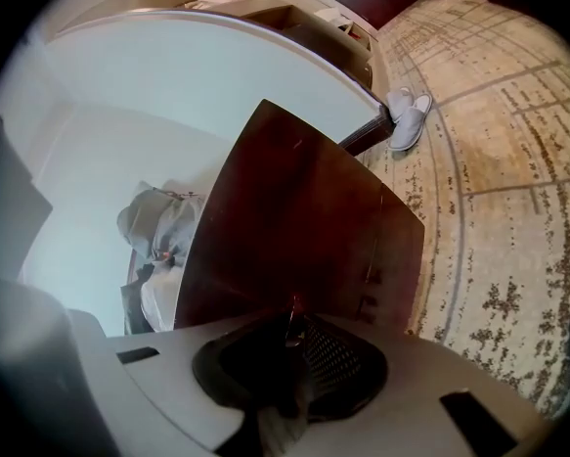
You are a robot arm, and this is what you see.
### I want the one farther from the camera, the spot at column 291, row 100 or the spot at column 395, row 182.
A) the spot at column 291, row 100
B) the spot at column 395, row 182
A

### The spot at column 389, row 149 is how far from the spot at column 374, row 150?
A) 0.081 m
B) 0.044 m
C) 0.151 m
A

### What's the distance from my viewpoint to the spot at column 374, row 150?
A) 1.247 m
B) 0.810 m
C) 0.526 m
D) 1.922 m
C

